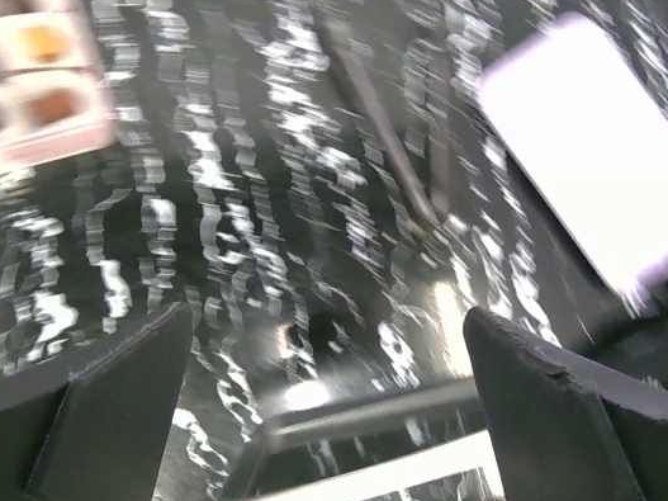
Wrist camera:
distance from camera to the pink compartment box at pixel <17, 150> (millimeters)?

That's 412 mm.

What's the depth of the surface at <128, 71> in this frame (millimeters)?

It's roughly 483 mm from the lens.

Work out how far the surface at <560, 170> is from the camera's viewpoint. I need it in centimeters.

It's roughly 59.0 cm from the lens.

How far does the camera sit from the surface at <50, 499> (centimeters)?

7.5 cm.

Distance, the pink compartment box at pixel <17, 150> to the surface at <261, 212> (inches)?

About 8.5 in apart.

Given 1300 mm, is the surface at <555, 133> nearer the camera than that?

Yes.

